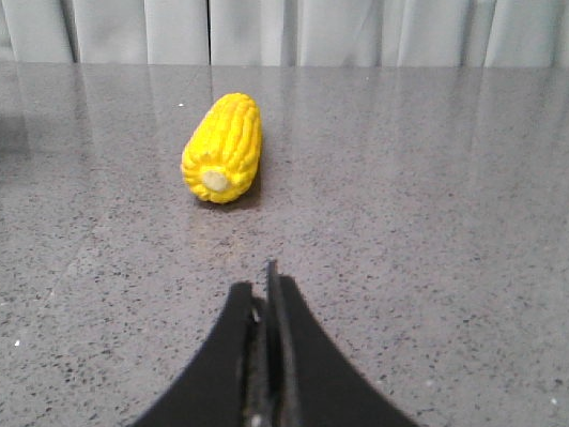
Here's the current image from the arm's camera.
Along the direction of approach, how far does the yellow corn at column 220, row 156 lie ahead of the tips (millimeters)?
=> roughly 224 mm
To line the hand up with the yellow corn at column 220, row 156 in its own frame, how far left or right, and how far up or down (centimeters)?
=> 2.6 cm to the left and 3.7 cm down
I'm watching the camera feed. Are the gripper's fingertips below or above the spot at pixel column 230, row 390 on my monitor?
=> above
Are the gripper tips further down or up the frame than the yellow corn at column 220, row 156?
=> down
